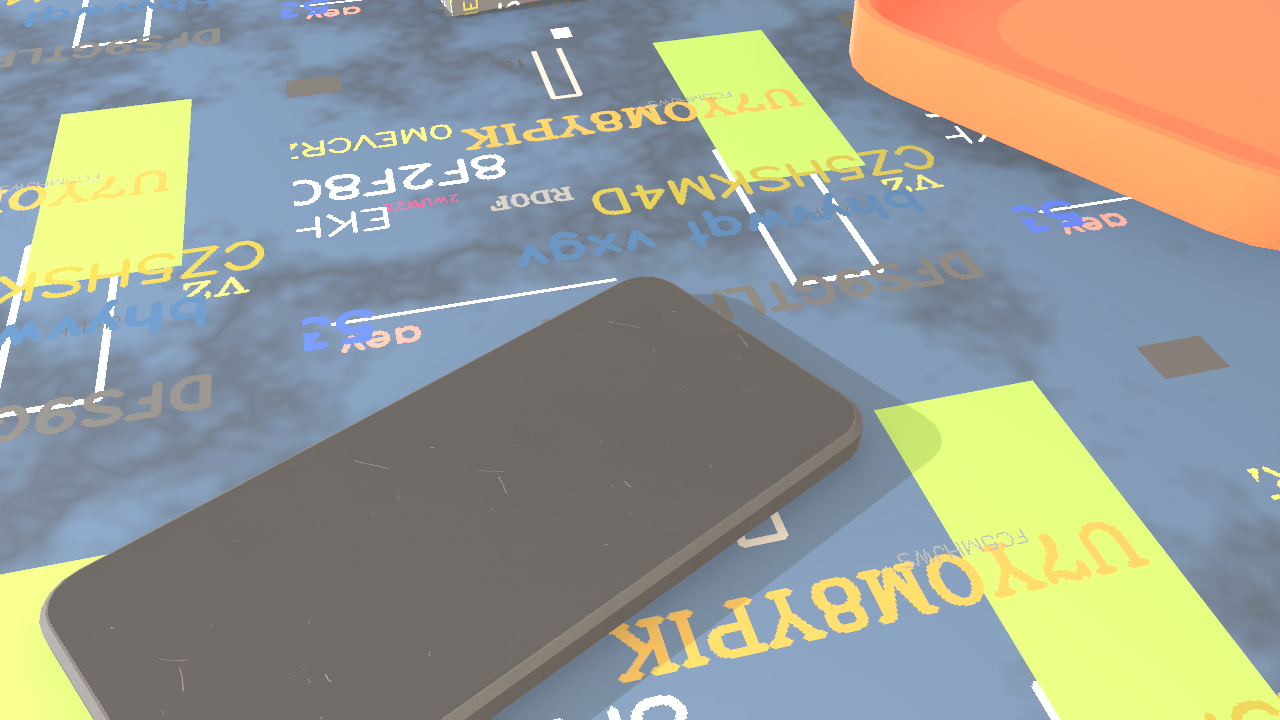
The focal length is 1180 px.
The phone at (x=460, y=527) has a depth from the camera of 0.236 m.
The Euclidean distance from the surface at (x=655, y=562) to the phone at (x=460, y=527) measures 0.040 m.
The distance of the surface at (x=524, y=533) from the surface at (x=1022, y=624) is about 0.098 m.
